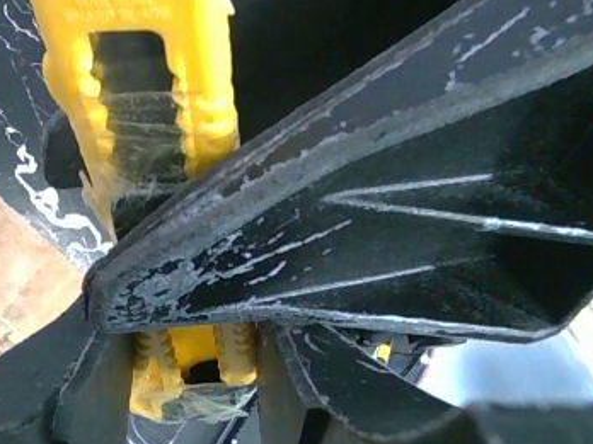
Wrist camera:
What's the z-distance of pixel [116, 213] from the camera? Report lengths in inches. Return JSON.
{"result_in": 3.7}

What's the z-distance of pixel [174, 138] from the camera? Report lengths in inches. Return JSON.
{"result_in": 3.4}

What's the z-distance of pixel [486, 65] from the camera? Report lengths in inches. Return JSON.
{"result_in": 3.2}

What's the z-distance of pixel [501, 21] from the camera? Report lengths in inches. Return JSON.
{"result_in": 3.2}

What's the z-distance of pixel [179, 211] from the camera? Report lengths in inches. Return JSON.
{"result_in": 3.5}

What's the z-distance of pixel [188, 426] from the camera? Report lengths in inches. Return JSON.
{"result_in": 20.6}

